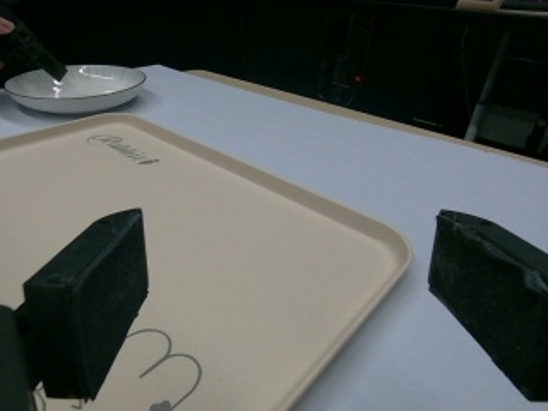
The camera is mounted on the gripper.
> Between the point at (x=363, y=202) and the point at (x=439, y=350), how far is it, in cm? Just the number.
14.5
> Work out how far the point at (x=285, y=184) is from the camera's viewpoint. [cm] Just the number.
31.2
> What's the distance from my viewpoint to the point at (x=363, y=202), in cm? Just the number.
31.9
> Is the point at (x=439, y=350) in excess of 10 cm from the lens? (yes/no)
yes
